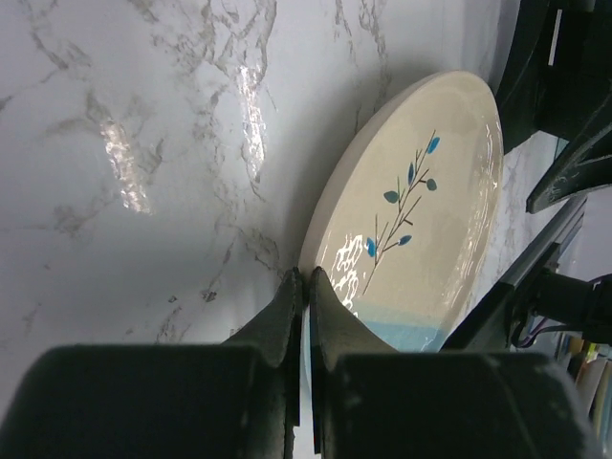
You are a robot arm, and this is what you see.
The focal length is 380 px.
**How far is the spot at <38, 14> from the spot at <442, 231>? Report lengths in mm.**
About 238 millimeters apart.

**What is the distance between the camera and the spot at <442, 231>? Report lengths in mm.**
That's 261 millimeters.

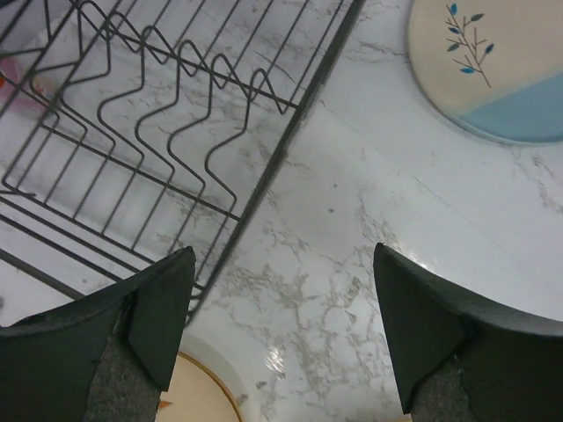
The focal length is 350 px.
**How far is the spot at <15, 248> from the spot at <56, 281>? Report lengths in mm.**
About 52 millimeters apart.

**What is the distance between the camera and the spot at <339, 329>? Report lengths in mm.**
That's 284 millimeters.

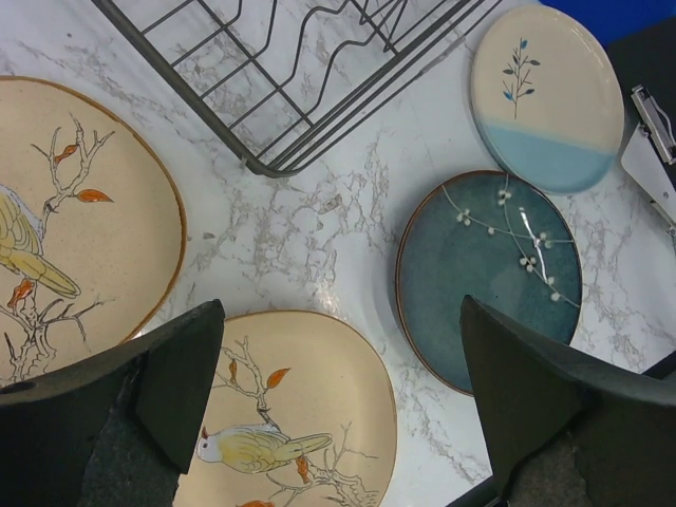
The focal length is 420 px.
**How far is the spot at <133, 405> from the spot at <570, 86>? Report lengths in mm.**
About 525 millimeters apart.

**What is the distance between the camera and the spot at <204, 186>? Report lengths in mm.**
That's 328 millimeters.

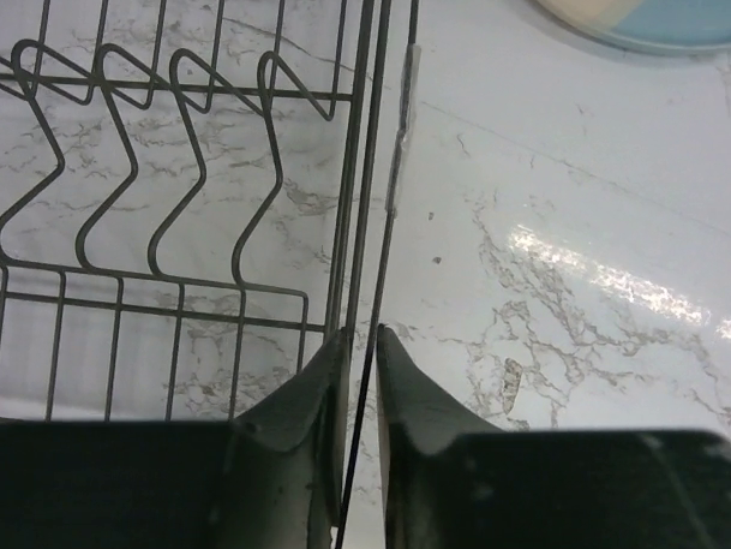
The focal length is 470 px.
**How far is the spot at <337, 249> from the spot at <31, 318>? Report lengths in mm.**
About 170 millimeters apart.

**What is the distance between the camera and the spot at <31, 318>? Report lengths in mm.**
That's 251 millimeters.

